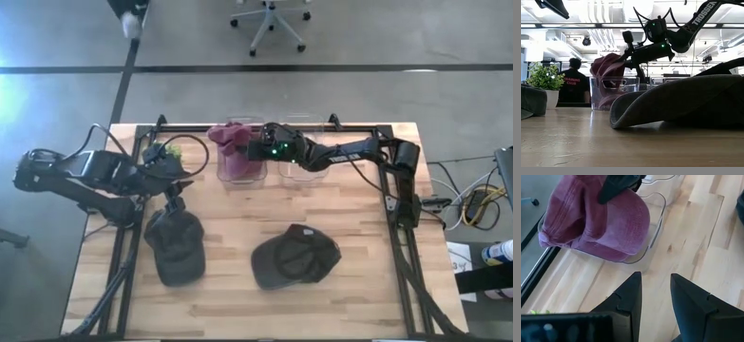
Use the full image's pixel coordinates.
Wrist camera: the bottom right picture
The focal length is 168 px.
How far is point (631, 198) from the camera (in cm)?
29.9
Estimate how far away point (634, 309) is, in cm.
6.8
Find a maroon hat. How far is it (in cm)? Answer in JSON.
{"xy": [595, 213], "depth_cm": 27.9}
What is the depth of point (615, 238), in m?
0.317
